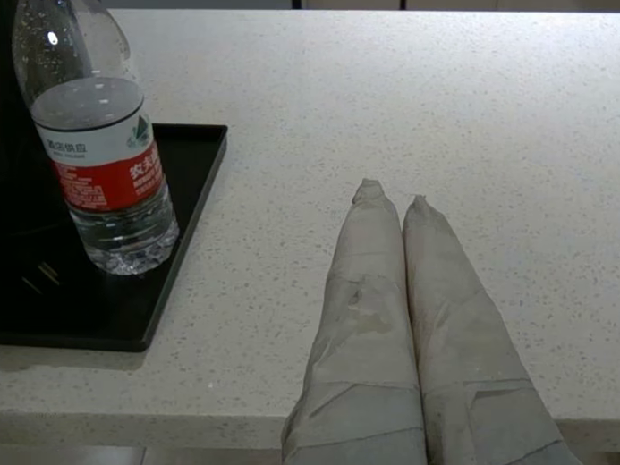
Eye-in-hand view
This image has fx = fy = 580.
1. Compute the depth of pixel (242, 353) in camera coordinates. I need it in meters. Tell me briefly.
Measured from the camera, pixel (242, 353) is 0.361 meters away.
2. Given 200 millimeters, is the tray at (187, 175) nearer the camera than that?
No
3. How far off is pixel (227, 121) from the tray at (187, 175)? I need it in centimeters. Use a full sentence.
In the real scene, the tray at (187, 175) and pixel (227, 121) are separated by 9.4 centimeters, point to point.
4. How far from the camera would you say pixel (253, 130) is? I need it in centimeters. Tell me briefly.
The z-distance from the camera to pixel (253, 130) is 55.6 centimeters.
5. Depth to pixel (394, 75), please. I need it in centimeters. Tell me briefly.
Along the camera's viewing axis, pixel (394, 75) is 63.2 centimeters out.
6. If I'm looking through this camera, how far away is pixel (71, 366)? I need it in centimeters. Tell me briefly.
The depth of pixel (71, 366) is 36.0 centimeters.
